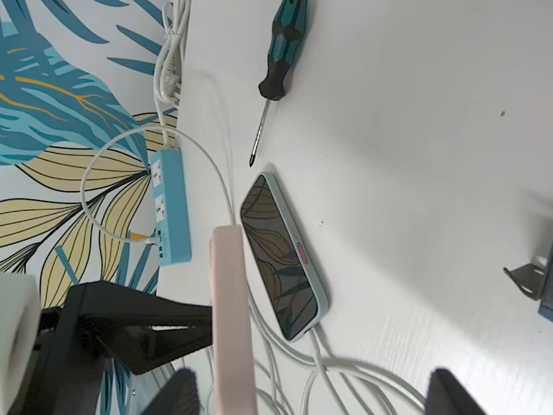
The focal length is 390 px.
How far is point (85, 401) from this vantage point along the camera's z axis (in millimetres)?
197

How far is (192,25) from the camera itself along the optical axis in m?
0.564

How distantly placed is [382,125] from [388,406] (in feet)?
0.651

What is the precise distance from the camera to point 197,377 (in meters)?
0.587

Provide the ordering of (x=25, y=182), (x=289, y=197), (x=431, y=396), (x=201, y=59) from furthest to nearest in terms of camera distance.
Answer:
(x=25, y=182), (x=201, y=59), (x=289, y=197), (x=431, y=396)

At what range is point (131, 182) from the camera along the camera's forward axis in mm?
703

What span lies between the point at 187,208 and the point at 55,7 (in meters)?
0.316

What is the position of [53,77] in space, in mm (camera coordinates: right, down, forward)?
(-318, -177, 580)

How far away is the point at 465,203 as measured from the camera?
240 millimetres

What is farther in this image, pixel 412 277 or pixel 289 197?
pixel 289 197

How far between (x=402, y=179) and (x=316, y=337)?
16.9cm

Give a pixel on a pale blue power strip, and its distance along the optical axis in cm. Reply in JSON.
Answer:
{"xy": [173, 208], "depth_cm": 59.3}

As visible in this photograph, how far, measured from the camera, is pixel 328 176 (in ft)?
1.132

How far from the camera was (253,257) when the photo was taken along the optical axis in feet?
1.488

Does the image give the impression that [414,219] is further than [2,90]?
No

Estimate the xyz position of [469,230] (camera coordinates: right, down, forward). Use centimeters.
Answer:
(12.3, 1.3, 24.0)

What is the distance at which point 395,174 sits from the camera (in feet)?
0.929

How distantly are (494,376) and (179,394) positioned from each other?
220 millimetres
